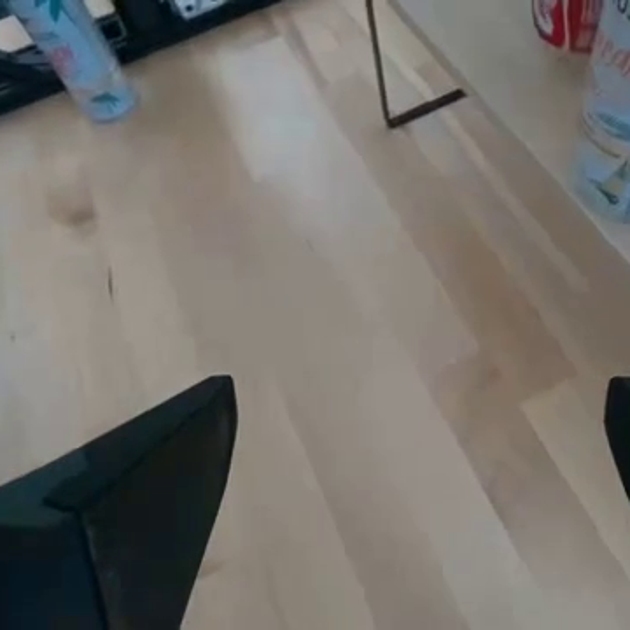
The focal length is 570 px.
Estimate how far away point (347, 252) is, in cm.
45.7
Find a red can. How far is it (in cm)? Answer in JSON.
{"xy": [569, 27], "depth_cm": 28.9}
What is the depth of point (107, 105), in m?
0.56
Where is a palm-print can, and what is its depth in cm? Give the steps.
Location: (79, 34)
Edges: (53, 67), (101, 32)
Size in pixels = sqrt((101 - 53)^2 + (67 - 32)^2) = 59 px
Real size ≈ 5.5 cm
Depth = focal length * real size / size in pixels = 570 * 5.5 / 59 = 53.1 cm
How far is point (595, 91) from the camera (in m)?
0.22
